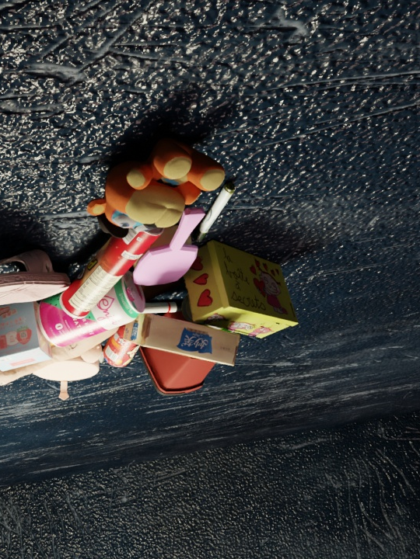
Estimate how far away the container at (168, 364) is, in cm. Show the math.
Opposite edges: (158, 316), (203, 382)
True size across the line of sight ≈ 16.0 cm
Size in pixels = √((203 - 158)² + (382 - 316)²) = 80 px
Focal length ≈ 710 px
Distance = focal length · true size / size in pixels = 710 · 16.0 / 80 = 142.0 cm
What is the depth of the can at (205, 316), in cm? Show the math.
Opposite edges: (181, 309), (234, 321)
True size across the line of sight ≈ 10.3 cm
Size in pixels = √((234 - 181)² + (321 - 309)²) = 54 px
Distance = focal length · true size / size in pixels = 710 · 10.3 / 54 = 135.4 cm
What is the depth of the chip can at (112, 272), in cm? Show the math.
Opposite edges: (146, 225), (66, 312)
True size across the line of sight ≈ 17.2 cm
Size in pixels = √((146 - 66)² + (312 - 225)²) = 118 px
Distance = focal length · true size / size in pixels = 710 · 17.2 / 118 = 103.5 cm
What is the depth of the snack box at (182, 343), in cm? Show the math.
Opposite edges: (125, 325), (237, 350)
True size across the line of sight ≈ 19.4 cm
Size in pixels = √((237 - 125)² + (350 - 325)²) = 115 px
Distance = focal length · true size / size in pixels = 710 · 19.4 / 115 = 119.8 cm
